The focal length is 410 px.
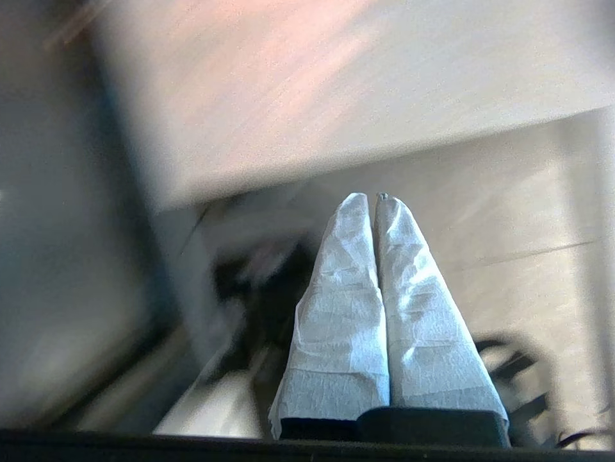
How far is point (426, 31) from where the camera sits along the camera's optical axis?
0.331m

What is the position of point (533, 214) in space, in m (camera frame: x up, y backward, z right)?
(0.015, -0.358, 0.203)

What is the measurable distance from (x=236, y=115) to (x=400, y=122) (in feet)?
0.464

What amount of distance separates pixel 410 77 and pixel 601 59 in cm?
16.0

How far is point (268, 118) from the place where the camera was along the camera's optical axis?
0.357 m

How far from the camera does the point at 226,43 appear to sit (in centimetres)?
35.1

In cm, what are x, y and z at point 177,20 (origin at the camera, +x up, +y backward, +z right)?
(17.7, -35.2, -10.9)

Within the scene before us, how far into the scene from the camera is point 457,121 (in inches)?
13.36

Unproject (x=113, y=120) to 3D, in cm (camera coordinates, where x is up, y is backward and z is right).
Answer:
(9.8, -37.4, -17.2)

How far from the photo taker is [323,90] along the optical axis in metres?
0.348

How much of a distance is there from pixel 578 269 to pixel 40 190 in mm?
506

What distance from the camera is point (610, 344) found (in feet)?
1.211

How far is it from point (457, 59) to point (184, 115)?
0.236 meters

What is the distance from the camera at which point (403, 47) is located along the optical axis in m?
0.335

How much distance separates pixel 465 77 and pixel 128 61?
0.940 feet

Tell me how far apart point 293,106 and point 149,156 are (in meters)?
0.136

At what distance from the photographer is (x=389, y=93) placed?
343 millimetres

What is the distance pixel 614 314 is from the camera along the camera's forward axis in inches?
14.33
